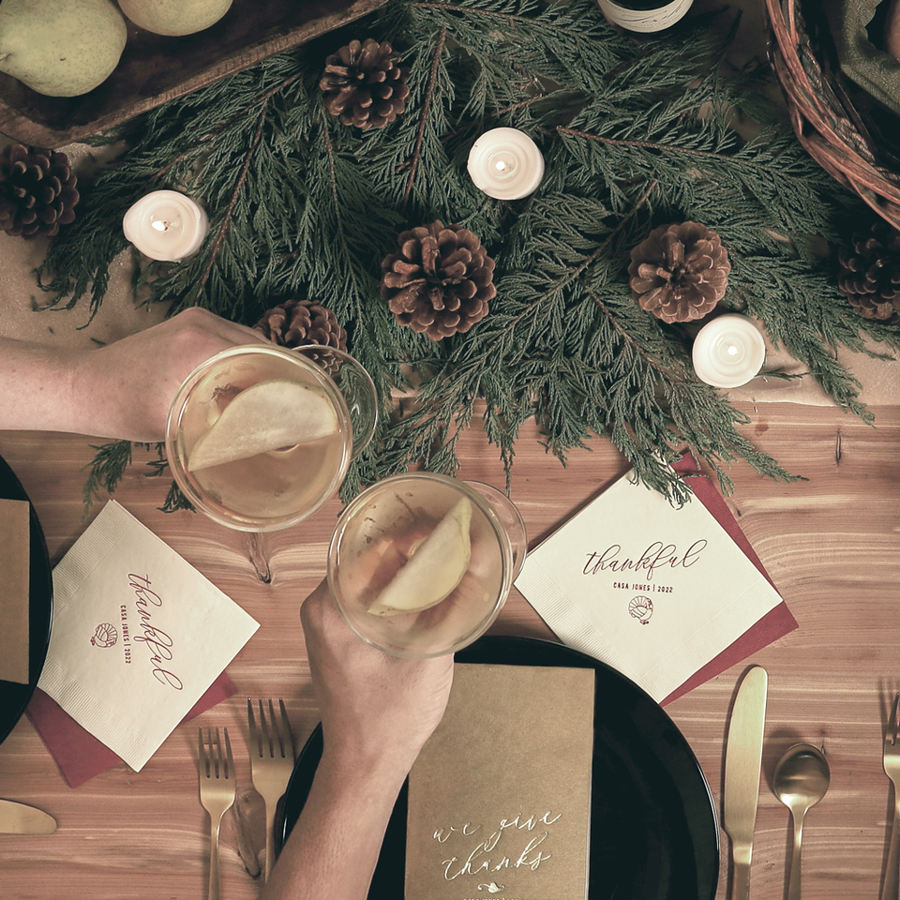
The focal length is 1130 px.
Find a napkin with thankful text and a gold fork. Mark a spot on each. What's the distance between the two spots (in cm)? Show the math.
Napkin with thankful text: pixel (653, 588), depth ≈ 73.8 cm
Gold fork: pixel (269, 766), depth ≈ 73.9 cm
Difference in the image plane ≈ 27.7 cm
Depth difference = 73.9 - 73.8 = 0.1 cm
Straight-line distance = √(difference in the image plane² + depth difference²) = √(27.7² + 0.1²) = 27.7 cm
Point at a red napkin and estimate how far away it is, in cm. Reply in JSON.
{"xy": [767, 622], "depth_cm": 73.6}
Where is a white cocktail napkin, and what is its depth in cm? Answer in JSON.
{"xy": [134, 636], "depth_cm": 75.7}
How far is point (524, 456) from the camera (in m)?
0.742
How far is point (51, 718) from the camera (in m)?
0.755
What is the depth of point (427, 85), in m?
0.702
